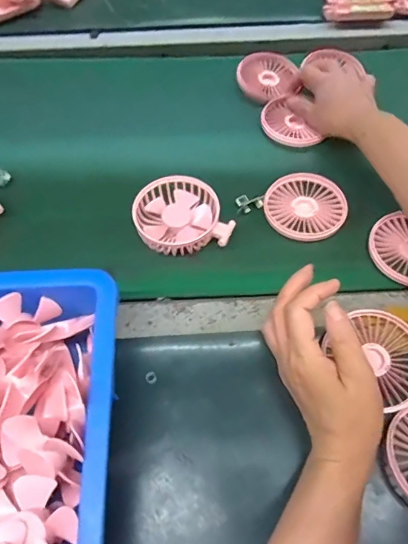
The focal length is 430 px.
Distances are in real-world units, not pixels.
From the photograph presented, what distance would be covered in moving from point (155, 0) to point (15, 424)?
66.4 centimetres

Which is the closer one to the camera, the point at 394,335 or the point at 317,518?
the point at 317,518

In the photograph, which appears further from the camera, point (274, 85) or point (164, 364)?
point (274, 85)

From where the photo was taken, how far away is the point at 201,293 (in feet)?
1.440

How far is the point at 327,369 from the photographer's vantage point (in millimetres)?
317

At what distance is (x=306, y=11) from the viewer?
25.67 inches

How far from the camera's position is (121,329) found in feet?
1.345

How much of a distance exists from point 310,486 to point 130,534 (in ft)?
0.474

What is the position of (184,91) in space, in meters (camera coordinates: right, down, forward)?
(-0.028, -0.256, 0.614)

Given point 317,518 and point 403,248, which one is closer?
point 317,518

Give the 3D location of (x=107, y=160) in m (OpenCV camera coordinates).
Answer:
(-0.126, -0.146, 0.563)

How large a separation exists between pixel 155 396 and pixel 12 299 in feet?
0.483

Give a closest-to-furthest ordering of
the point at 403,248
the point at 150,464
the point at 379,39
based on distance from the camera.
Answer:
the point at 150,464 < the point at 403,248 < the point at 379,39

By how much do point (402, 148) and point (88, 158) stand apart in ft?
1.217

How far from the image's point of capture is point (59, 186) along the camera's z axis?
532mm

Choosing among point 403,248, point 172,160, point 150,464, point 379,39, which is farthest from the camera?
point 379,39

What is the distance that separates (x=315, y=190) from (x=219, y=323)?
0.201 meters

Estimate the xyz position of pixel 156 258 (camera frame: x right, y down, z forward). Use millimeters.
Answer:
(-51, -15, 463)

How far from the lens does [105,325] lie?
0.334 metres

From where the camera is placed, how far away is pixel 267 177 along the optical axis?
544mm

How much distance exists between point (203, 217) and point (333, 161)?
183 mm

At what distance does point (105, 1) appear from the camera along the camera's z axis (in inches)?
26.99

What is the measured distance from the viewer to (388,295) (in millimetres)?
418
